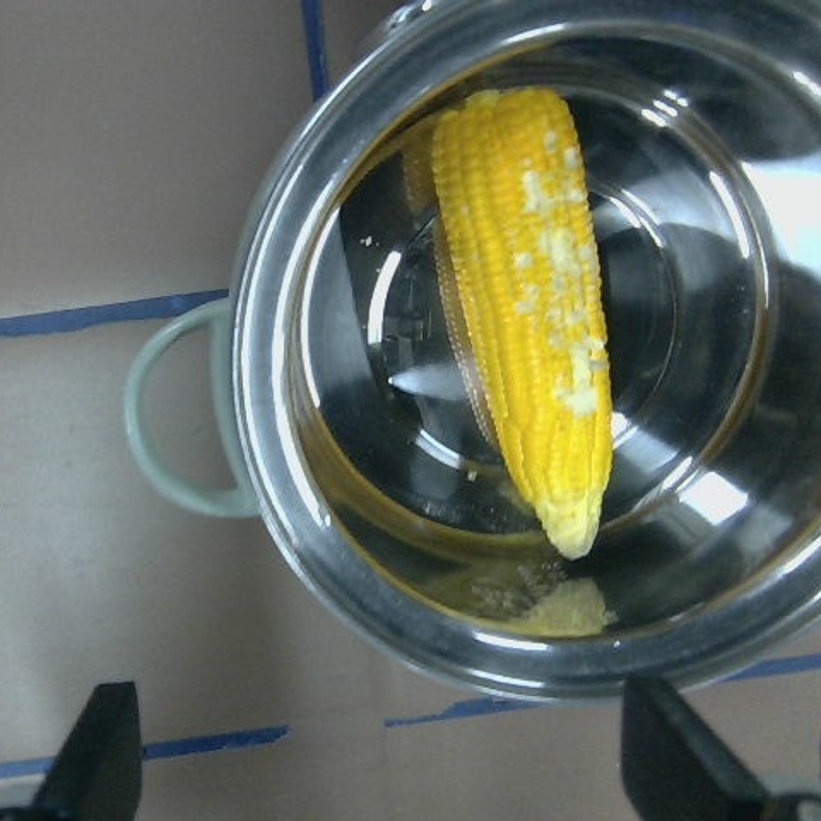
1. right of the claw: the corn? Reply YES or NO.
YES.
